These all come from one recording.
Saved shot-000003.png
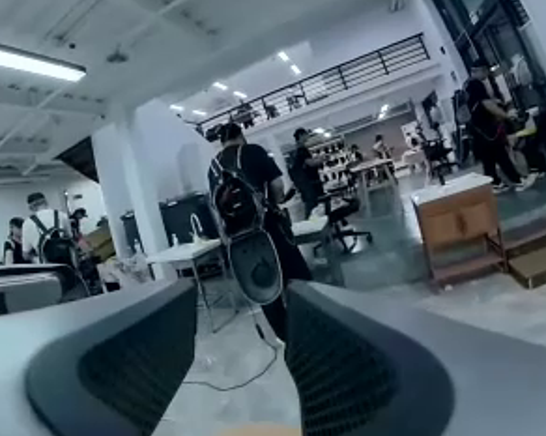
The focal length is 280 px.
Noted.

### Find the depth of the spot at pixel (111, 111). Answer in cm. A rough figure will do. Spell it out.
three hundred four centimetres

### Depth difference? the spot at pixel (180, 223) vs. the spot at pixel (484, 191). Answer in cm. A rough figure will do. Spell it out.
one hundred forty-five centimetres

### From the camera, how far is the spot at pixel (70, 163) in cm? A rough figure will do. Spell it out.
four hundred twenty-six centimetres

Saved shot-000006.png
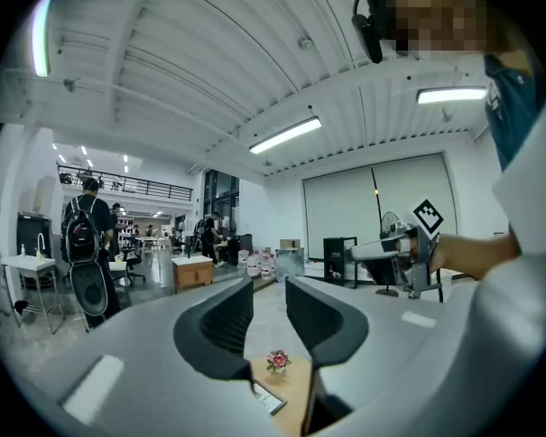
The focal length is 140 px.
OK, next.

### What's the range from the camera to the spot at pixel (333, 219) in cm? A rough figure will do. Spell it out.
three hundred ten centimetres

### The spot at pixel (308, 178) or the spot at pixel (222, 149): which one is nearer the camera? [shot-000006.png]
the spot at pixel (222, 149)

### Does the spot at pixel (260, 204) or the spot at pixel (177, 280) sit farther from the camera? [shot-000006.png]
the spot at pixel (260, 204)

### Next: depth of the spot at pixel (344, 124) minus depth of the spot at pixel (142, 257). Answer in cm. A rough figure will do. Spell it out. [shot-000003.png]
one hundred fifty-one centimetres

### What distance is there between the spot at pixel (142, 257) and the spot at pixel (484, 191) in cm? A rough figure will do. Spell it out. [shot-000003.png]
three hundred thirty-five centimetres

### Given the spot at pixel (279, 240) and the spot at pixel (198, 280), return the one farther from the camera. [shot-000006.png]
the spot at pixel (279, 240)

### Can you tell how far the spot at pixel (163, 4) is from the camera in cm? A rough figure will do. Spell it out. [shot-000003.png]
one hundred sixty-nine centimetres

